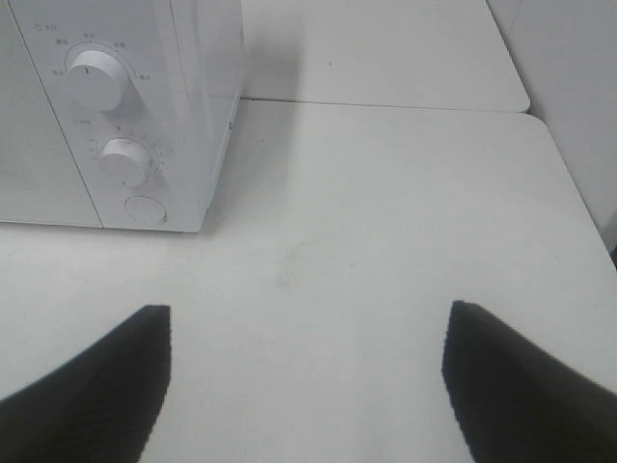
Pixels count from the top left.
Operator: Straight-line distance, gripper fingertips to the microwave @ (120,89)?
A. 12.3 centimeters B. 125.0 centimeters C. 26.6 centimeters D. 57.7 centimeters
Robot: C.
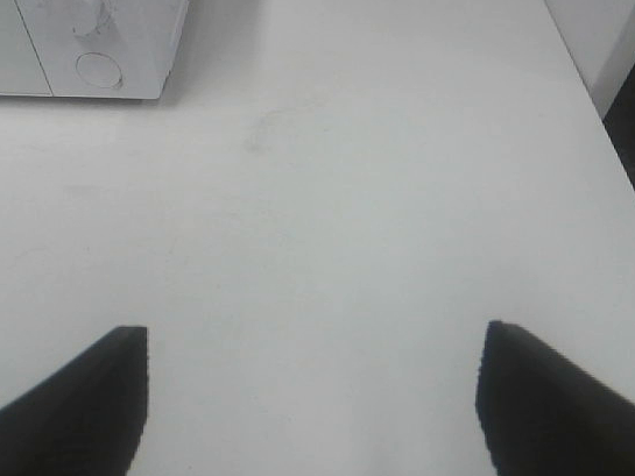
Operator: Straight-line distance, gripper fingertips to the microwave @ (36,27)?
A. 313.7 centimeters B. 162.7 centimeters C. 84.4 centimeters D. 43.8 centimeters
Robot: D.
